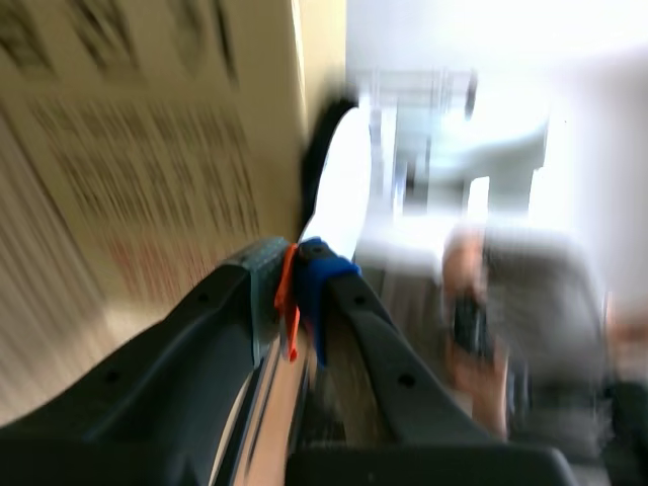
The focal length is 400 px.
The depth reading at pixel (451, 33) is 6.3 feet.
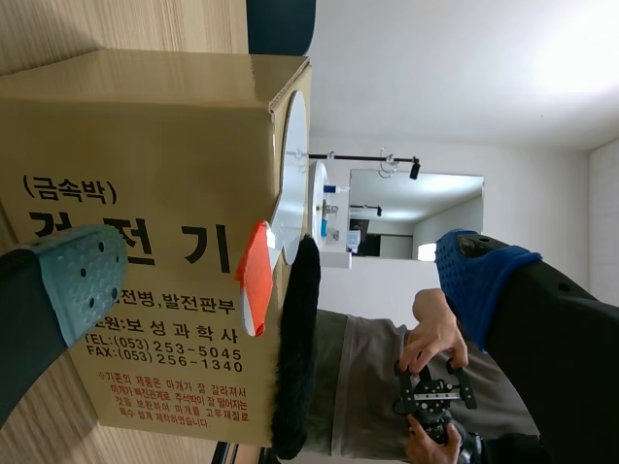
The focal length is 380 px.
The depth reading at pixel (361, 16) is 4.7 feet.
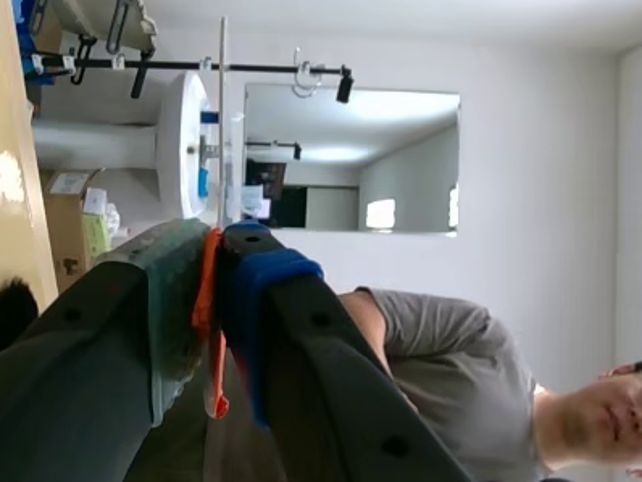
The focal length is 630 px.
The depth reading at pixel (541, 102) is 8.7 feet.
